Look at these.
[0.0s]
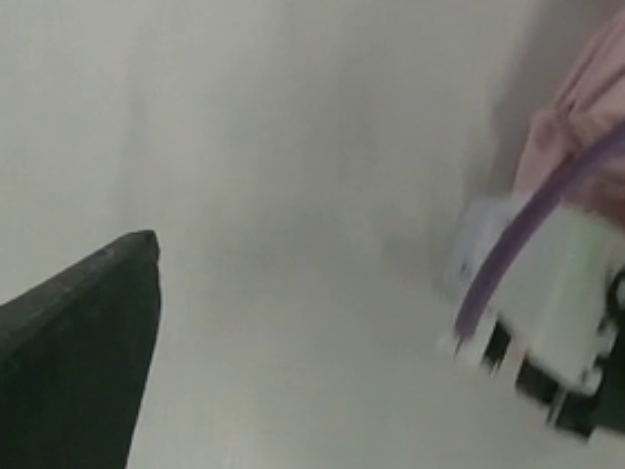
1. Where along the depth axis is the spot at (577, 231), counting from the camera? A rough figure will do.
29 centimeters
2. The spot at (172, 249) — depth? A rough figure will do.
37 centimeters
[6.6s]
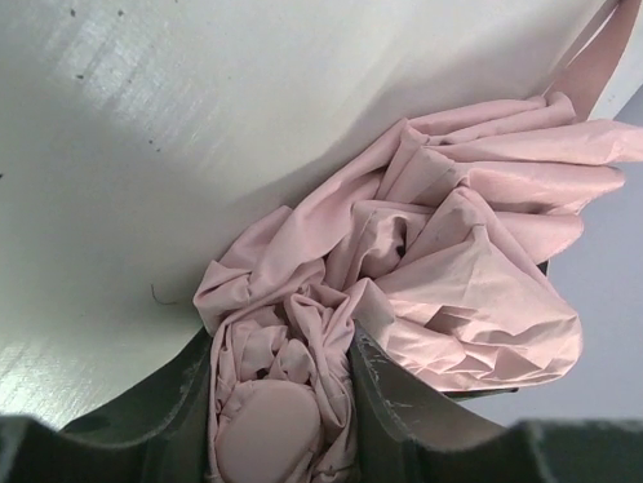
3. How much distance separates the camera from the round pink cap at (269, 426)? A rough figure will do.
10 centimeters
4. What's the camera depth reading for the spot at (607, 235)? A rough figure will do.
76 centimeters
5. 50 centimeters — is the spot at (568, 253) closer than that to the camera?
No
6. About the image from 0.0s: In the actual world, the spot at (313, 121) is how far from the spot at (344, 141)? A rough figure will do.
2 centimeters
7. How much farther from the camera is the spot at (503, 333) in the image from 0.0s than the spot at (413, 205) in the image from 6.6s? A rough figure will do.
13 centimeters
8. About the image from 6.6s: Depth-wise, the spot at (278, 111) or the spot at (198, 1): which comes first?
The spot at (198, 1)
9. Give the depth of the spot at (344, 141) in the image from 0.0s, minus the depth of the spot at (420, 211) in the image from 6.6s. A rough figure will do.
26 centimeters
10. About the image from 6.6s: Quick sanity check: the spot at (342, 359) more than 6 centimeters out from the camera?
Yes
